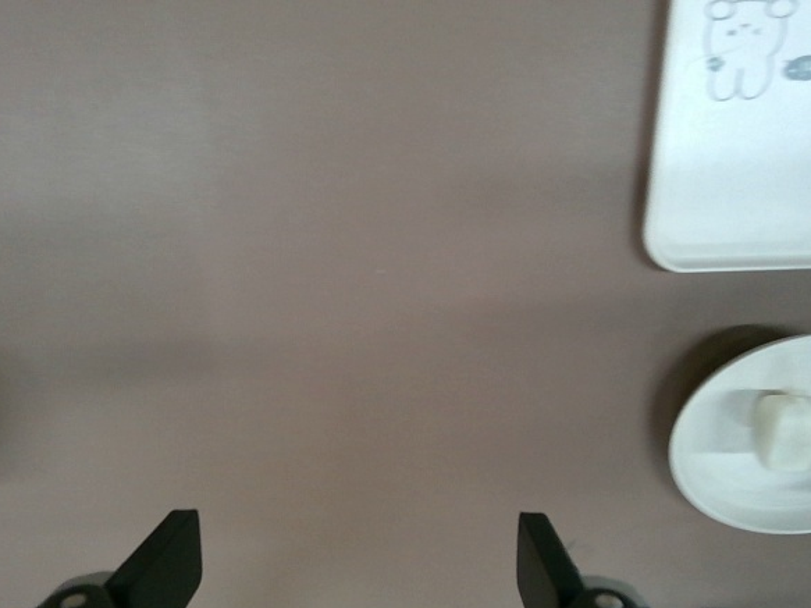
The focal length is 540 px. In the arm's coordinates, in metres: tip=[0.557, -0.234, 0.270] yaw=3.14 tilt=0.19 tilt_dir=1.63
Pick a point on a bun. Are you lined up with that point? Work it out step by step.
Bun: pixel (789, 430)
Going straight down, the gripper lands at: (374, 322)
Offset right in the image: about 0.324 m
Offset up in the image: about -0.087 m
Image right, in the arm's axes = (cos(yaw), sin(yaw)) = (cos(3.14), sin(3.14)) = (-1.000, 0.002)
Image up, in the arm's axes = (-sin(yaw), cos(yaw)) = (-0.002, -1.000)
Move = offset right * image right + offset up * image up = 0.324 * (-1.000, 0.002) + (-0.087) * (-0.002, -1.000) = (-0.324, 0.088) m
Goal = tip + move = (0.557, -0.234) + (-0.324, 0.088) = (0.233, -0.146) m
Distance to move = sqrt((-0.324)^2 + 0.088^2) = 0.336 m
Lined up (within 0.02 m)? 0.336 >= 0.02, so no
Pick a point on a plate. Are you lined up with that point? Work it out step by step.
Plate: pixel (724, 444)
Going straight down, the gripper lands at: (374, 322)
Offset right in the image: about 0.298 m
Offset up in the image: about -0.117 m
Image right, in the arm's axes = (cos(yaw), sin(yaw)) = (cos(3.14), sin(3.14)) = (-1.000, 0.002)
Image up, in the arm's axes = (-sin(yaw), cos(yaw)) = (-0.002, -1.000)
Move = offset right * image right + offset up * image up = 0.298 * (-1.000, 0.002) + (-0.117) * (-0.002, -1.000) = (-0.298, 0.118) m
Goal = tip + move = (0.557, -0.234) + (-0.298, 0.118) = (0.259, -0.116) m
Distance to move = sqrt((-0.298)^2 + 0.118^2) = 0.321 m
Lined up (within 0.02 m)? 0.321 >= 0.02, so no
